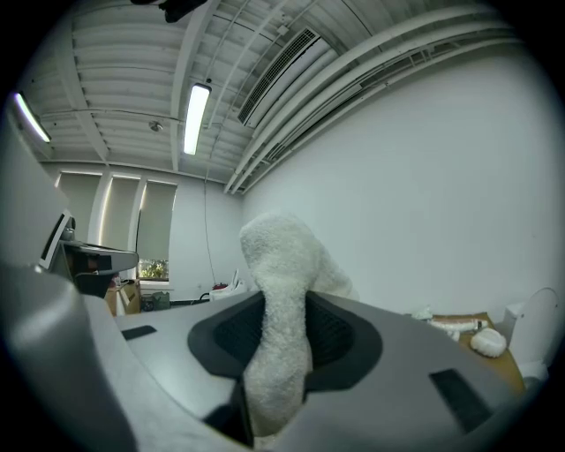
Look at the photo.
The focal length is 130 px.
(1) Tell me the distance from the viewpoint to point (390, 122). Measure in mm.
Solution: About 768 mm from the camera.
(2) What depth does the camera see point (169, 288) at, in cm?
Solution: I'd estimate 192.5 cm.
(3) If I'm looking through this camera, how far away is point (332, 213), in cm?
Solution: Roughly 121.9 cm.
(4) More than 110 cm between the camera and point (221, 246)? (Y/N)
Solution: Y.
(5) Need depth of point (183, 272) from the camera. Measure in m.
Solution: Around 2.159 m.
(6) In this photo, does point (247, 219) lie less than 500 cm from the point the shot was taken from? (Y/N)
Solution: Y.
